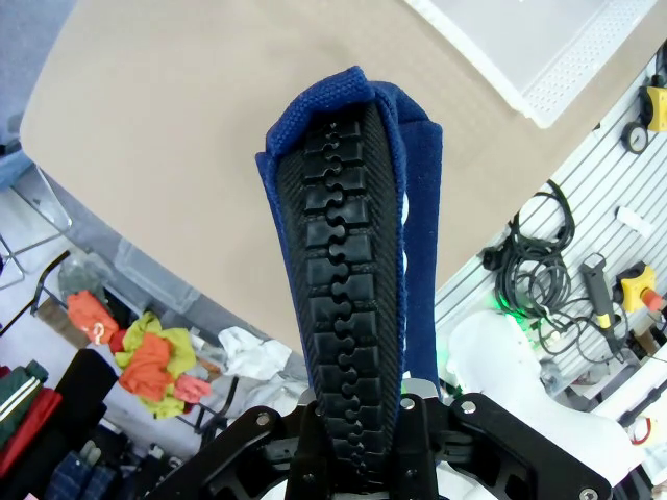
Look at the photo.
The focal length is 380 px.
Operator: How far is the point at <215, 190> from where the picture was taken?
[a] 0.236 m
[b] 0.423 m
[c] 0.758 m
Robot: b
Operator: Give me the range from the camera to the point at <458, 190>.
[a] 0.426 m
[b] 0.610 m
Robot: a
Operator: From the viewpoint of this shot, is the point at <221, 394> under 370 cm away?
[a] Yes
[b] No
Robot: a
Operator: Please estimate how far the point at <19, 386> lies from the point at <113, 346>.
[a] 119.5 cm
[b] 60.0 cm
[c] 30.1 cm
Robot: b
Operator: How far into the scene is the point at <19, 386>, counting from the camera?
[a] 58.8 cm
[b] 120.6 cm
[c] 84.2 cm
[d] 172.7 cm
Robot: c
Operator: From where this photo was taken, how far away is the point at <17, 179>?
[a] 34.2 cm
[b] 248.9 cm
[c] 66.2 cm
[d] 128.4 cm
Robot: d
